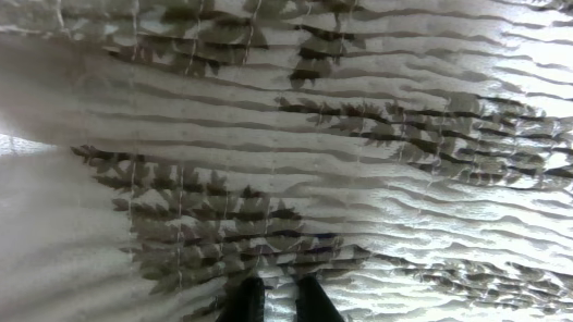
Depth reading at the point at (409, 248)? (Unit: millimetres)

99 millimetres

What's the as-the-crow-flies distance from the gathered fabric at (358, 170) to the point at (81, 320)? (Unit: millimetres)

83 millimetres

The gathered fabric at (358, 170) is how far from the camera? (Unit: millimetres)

90 millimetres

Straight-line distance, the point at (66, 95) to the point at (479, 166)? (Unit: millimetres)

101 millimetres

